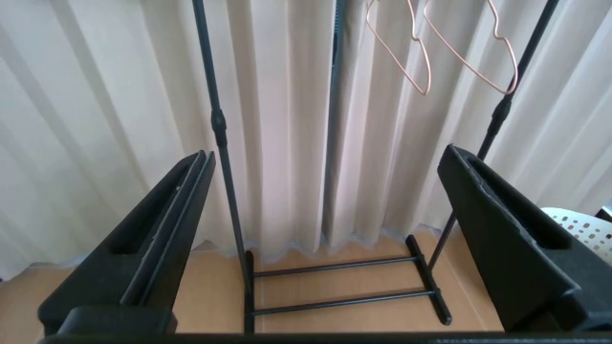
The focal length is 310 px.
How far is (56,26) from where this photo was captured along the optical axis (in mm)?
750

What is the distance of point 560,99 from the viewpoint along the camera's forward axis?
1.045 meters

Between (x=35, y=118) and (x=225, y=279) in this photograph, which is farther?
(x=225, y=279)

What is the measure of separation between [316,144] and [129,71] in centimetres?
58.3

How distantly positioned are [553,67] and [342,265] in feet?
3.469

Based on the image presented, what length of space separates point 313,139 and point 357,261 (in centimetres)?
66.4

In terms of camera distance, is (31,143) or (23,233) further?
(23,233)

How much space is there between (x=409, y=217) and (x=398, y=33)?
0.820m

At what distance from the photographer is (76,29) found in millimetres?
755

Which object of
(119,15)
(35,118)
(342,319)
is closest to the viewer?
(119,15)

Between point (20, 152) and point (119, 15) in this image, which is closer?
point (119, 15)

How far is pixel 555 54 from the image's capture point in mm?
978

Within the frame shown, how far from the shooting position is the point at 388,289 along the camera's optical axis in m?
1.309

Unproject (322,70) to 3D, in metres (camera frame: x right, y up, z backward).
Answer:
(0.057, 0.283, -0.873)

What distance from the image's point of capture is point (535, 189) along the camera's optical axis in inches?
55.60

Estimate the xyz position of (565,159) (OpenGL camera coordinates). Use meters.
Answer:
(1.099, 0.049, -1.288)

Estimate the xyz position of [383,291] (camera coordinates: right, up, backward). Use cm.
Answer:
(34.1, -50.6, -129.8)

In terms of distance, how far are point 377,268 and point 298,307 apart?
389mm

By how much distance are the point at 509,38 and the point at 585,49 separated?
0.776ft

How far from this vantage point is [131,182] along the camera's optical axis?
1105mm

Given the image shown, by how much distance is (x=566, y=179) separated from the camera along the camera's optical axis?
1378mm

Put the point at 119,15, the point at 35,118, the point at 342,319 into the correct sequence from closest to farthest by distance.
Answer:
the point at 119,15 → the point at 35,118 → the point at 342,319

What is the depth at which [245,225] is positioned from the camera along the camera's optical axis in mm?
1326
